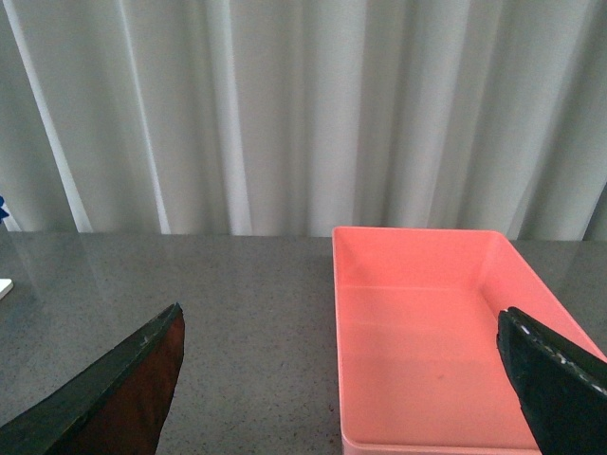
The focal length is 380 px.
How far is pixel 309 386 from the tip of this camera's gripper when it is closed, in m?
0.369

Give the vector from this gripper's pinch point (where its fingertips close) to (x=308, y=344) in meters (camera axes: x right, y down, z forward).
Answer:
(-0.001, 0.125, 0.393)

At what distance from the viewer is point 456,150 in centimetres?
66.5

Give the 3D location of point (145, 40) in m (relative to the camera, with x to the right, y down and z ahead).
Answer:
(-0.239, -0.290, 0.566)

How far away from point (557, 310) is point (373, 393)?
8.76 inches

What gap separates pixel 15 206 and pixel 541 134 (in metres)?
0.956

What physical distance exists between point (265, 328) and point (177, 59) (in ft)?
1.467

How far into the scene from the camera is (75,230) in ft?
2.518

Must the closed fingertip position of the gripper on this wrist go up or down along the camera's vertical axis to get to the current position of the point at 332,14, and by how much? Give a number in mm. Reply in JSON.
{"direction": "up", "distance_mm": 347}

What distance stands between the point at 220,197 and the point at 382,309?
39.1 centimetres

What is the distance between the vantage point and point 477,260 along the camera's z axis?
57.1 cm

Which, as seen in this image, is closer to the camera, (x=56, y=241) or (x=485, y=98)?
(x=485, y=98)

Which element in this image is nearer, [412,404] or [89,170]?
[412,404]

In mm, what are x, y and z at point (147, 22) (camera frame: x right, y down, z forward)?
(-232, -312, 556)

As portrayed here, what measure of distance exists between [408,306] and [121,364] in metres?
0.526

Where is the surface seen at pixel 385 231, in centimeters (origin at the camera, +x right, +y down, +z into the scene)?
(12.0, -0.1, 55.4)

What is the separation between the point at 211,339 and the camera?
50.0cm

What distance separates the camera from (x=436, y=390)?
42.7 centimetres

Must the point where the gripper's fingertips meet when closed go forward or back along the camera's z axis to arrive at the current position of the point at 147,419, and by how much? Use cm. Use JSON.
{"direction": "back", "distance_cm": 2.0}

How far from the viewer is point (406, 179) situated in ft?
2.253

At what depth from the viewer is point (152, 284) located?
1.984ft

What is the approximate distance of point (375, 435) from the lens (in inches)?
14.96

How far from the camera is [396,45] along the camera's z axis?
1.934 feet

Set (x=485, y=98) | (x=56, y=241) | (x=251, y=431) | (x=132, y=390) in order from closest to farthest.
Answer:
(x=132, y=390) < (x=251, y=431) < (x=485, y=98) < (x=56, y=241)

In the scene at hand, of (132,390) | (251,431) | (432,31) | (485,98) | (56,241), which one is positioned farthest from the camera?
(56,241)

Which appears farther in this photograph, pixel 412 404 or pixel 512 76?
pixel 512 76

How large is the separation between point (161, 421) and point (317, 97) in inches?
23.83
